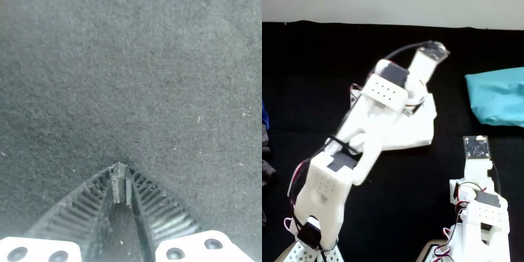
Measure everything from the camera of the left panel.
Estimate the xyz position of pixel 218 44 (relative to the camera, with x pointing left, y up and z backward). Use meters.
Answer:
(-0.044, 0.043, -0.123)

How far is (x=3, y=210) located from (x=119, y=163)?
6.3 centimetres

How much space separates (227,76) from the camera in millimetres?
124

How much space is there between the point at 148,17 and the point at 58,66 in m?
0.05

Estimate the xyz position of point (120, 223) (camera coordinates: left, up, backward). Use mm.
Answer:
(5, -47, -127)

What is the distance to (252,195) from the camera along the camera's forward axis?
0.13 metres

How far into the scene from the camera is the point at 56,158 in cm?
12.6

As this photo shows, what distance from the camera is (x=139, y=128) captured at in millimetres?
123

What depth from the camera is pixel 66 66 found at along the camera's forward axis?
12.0cm

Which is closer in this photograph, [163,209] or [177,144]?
[163,209]

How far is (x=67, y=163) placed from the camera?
0.13 metres

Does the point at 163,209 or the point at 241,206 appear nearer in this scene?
the point at 163,209

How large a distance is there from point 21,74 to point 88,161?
53mm

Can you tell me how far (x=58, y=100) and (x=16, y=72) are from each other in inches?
0.96

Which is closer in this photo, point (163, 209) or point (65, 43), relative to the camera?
point (163, 209)

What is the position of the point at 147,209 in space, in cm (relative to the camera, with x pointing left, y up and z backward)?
(-0.6, -2.9, -9.3)

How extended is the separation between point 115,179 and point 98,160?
16mm

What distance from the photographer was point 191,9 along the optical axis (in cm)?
12.1

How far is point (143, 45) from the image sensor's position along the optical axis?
122mm

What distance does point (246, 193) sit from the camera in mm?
129

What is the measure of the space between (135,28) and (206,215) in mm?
101
